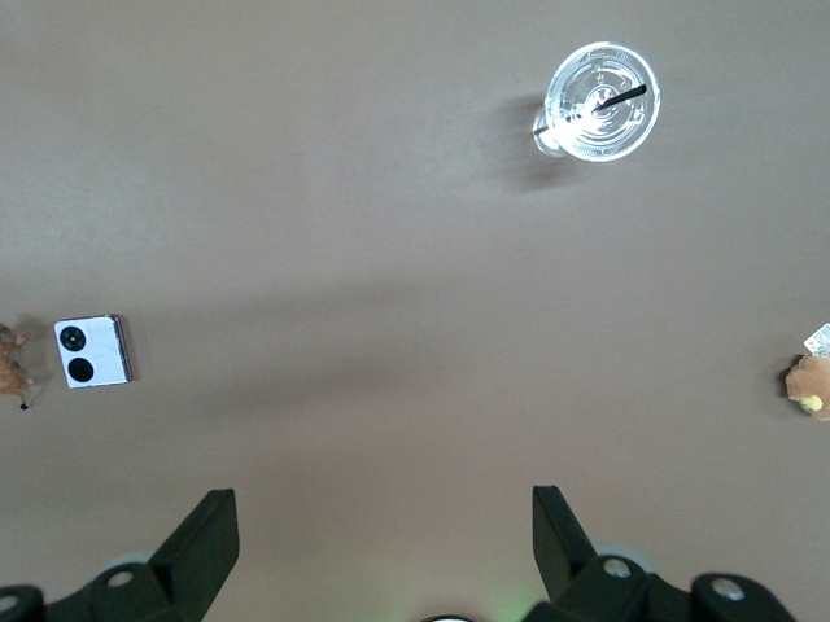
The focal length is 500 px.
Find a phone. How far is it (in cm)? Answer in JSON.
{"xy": [94, 353], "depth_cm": 60.5}
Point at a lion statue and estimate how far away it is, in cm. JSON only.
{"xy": [14, 369], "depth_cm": 61.0}
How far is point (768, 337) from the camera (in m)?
0.606
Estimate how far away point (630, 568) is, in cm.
10.3
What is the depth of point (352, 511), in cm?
66.2
